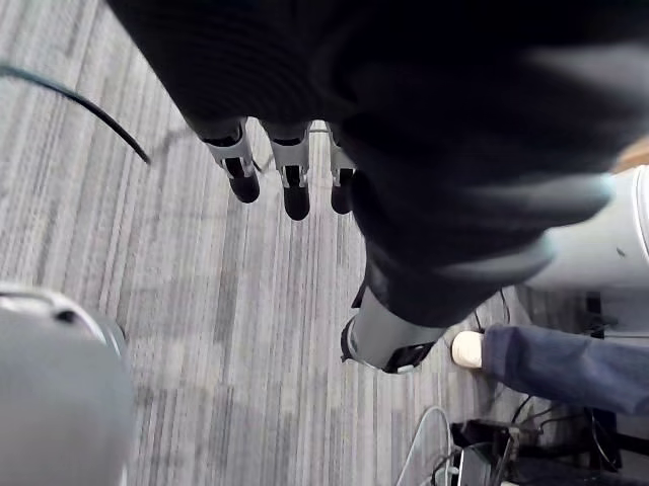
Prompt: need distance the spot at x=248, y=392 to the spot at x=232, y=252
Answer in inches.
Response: The distance is about 11.2 in.

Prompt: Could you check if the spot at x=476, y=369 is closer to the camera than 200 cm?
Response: Yes

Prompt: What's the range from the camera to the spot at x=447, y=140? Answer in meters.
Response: Around 0.048 m.

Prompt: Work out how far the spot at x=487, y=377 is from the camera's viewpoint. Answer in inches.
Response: Approximately 40.0 in.

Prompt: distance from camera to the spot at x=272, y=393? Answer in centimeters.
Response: 64.0 cm, roughly.

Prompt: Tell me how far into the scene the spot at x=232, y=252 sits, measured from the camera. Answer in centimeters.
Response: It's about 63.0 cm away.

